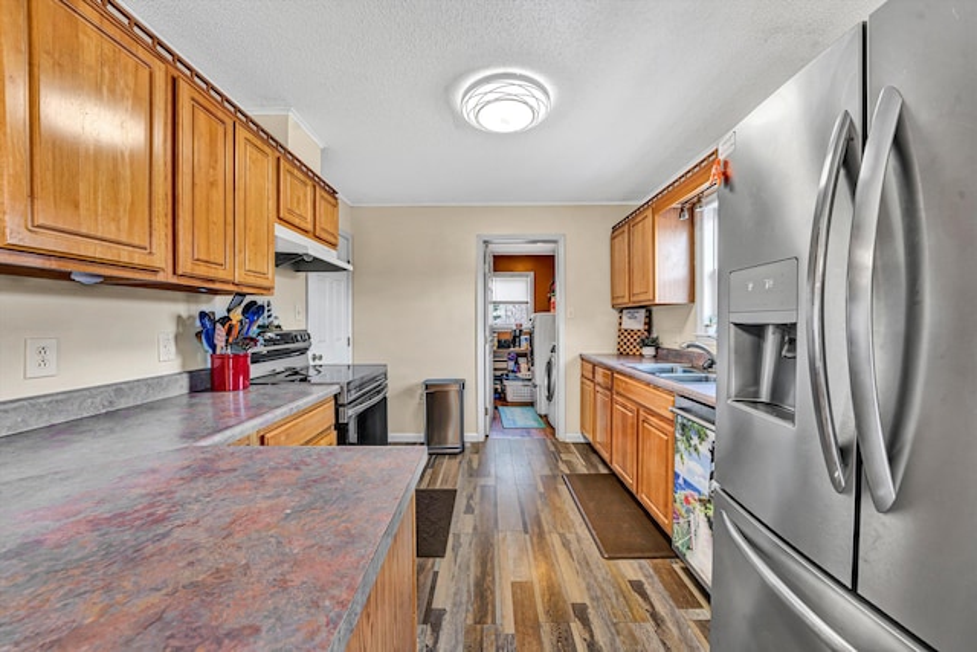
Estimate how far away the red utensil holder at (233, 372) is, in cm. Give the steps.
Endpoints: (210, 371), (250, 371)
True size ≈ 18.8 cm
Size in pixels = 250 - 210 = 40 px
Focal length ≈ 410 px
Distance from the camera = focal length · true size / size in pixels = 410 · 18.8 / 40 = 192.7 cm
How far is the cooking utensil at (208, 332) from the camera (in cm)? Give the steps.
Endpoints: (205, 311), (209, 353)
True size ≈ 20.1 cm
Size in pixels = √((209 - 205)² + (353 - 311)²) = 42 px
Distance from the camera = focal length · true size / size in pixels = 410 · 20.1 / 42 = 196.2 cm
